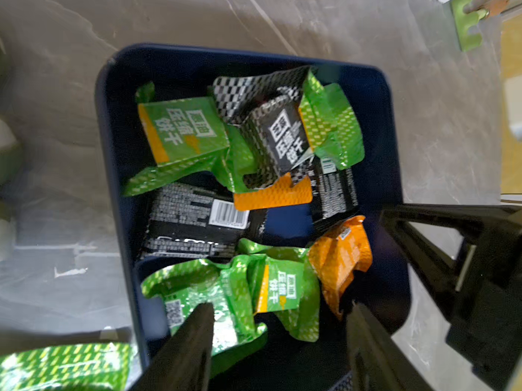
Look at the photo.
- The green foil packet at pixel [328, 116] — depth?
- Close to 7 inches.
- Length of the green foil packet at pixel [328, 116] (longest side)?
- Probably 3 inches.
